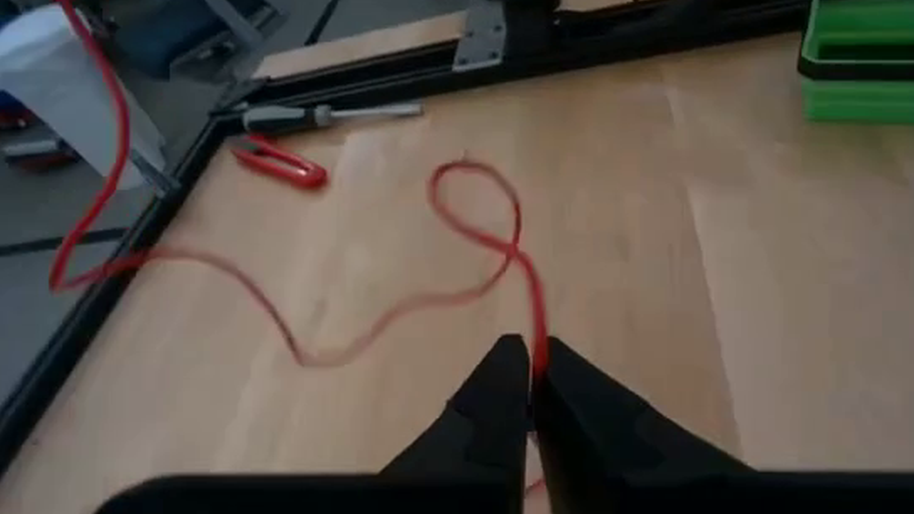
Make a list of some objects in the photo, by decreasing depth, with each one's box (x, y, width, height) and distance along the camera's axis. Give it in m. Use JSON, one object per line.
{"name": "screwdriver", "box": [242, 102, 180, 34], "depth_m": 0.567}
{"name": "red clip", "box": [230, 134, 98, 56], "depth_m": 0.557}

